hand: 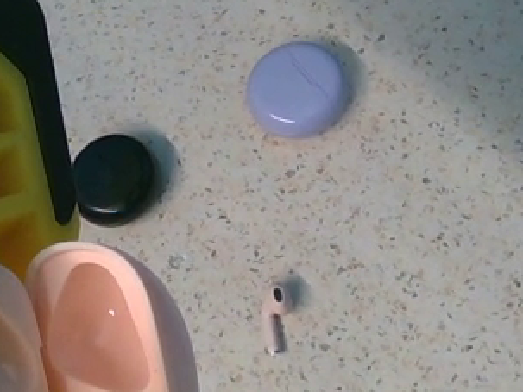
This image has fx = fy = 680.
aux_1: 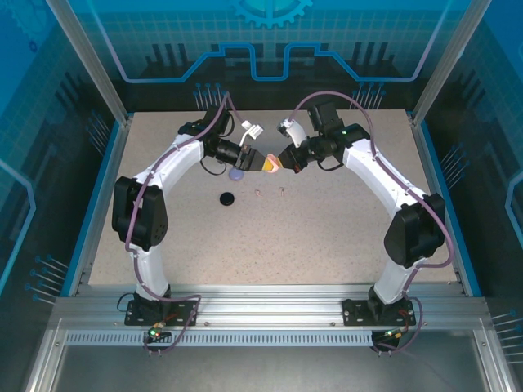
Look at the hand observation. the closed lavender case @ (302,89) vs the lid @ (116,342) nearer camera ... the lid
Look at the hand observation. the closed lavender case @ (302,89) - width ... 2.0 inches
